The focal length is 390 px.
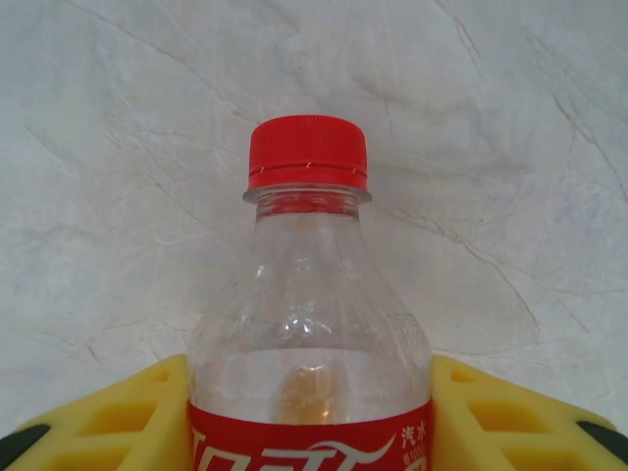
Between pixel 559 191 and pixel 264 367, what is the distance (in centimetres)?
12.6

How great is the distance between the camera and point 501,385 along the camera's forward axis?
0.246ft

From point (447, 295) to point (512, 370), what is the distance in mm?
34

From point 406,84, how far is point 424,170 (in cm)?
3.2

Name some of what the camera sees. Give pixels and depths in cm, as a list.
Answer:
- counter (510, 146): 13.9 cm
- red-capped bottle (310, 294): 7.5 cm

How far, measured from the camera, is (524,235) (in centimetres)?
13.6

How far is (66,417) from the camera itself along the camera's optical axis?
0.065 m

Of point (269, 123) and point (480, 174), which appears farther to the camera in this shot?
point (480, 174)

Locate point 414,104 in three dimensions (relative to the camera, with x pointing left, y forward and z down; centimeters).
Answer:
(-3.9, 13.9, -4.8)

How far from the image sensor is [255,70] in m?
0.140

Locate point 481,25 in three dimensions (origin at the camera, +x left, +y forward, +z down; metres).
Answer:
(-0.064, 0.142, -0.079)

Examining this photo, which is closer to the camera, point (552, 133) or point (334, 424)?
point (334, 424)

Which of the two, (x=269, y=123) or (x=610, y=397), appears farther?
(x=610, y=397)

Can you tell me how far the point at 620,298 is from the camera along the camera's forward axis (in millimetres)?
135

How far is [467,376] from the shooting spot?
0.080 metres

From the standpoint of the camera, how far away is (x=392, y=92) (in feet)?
0.458

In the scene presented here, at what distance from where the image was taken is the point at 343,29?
0.463ft

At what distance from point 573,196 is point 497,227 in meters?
0.030
